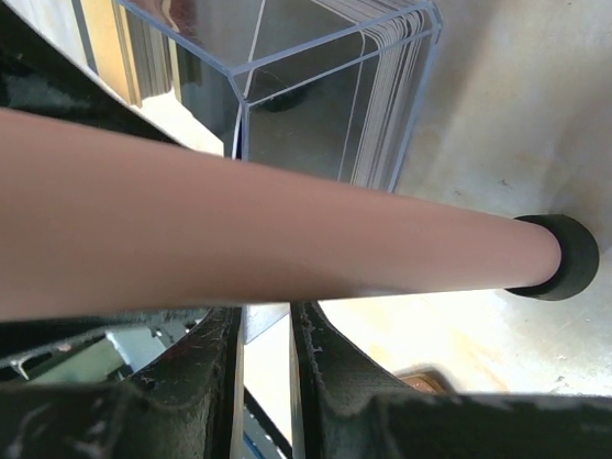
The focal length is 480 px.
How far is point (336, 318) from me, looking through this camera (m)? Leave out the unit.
0.226
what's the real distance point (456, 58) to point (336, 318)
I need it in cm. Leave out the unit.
13.9
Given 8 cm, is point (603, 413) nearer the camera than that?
Yes
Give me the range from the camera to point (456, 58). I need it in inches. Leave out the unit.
4.7
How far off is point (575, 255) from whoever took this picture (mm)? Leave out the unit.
108
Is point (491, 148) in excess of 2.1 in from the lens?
Yes
